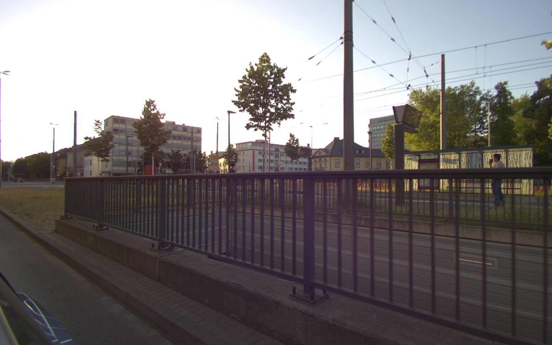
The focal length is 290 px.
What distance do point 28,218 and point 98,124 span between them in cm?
1701

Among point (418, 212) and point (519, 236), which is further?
point (418, 212)

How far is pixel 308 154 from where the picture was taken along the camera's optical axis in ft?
85.9

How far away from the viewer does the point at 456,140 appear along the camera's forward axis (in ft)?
196

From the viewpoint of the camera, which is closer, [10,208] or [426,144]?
[10,208]

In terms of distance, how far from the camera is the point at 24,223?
8997 mm

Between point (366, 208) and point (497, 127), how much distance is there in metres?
55.7

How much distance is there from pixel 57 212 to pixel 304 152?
1848 centimetres

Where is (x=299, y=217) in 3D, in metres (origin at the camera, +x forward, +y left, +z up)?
(8.77, -0.70, -1.32)

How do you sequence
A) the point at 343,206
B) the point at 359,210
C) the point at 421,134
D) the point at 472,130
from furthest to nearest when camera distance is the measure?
the point at 472,130, the point at 421,134, the point at 343,206, the point at 359,210

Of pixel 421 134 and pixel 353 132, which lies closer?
pixel 353 132

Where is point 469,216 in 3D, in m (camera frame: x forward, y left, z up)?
(7.28, -4.79, -1.06)

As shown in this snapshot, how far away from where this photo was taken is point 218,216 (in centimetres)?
1052

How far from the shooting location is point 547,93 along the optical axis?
4760 centimetres

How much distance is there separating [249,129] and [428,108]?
58487 mm

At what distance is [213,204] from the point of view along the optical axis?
1105 cm

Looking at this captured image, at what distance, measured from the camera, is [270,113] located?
1177 cm

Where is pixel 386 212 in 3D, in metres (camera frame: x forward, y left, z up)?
(7.22, -2.73, -0.96)

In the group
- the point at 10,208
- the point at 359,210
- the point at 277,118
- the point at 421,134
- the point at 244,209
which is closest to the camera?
the point at 359,210

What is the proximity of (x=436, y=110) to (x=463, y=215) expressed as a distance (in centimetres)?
6299

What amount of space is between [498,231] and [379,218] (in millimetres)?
2324

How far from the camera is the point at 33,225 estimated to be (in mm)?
8598

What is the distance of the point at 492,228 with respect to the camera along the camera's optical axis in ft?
18.9
